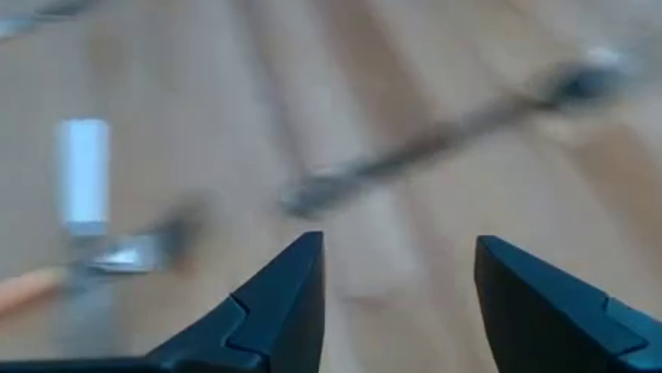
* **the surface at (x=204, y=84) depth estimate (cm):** 31.8
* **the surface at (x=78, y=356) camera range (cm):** 24.6
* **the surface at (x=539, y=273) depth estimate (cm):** 8.3
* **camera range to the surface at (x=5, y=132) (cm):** 33.9
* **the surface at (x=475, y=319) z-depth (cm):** 21.1
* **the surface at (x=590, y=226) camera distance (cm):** 21.8
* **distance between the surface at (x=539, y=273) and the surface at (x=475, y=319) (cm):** 13.7
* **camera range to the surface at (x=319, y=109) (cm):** 28.6
